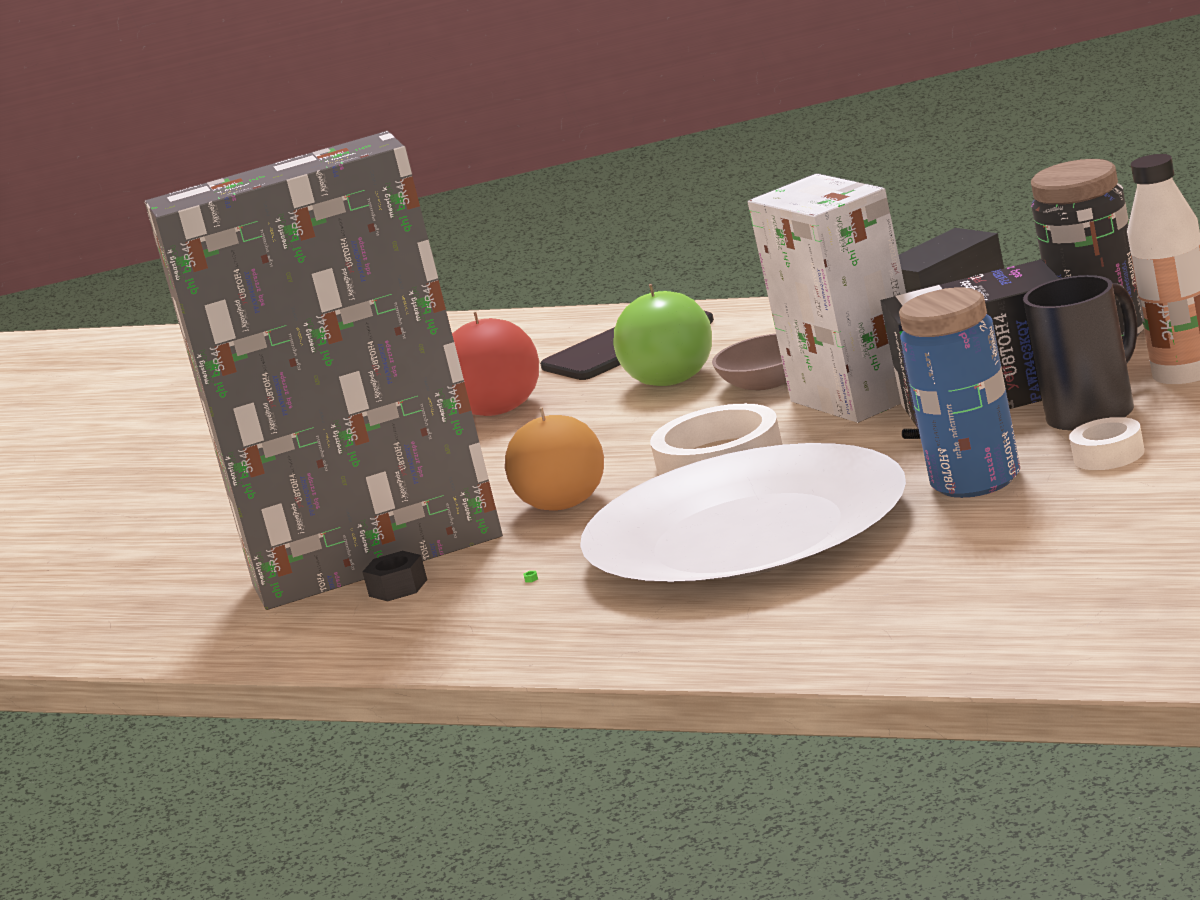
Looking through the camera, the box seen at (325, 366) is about 2.38 m away.
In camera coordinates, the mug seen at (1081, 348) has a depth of 2.37 m.
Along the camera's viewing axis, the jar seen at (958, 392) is 2.29 m out.
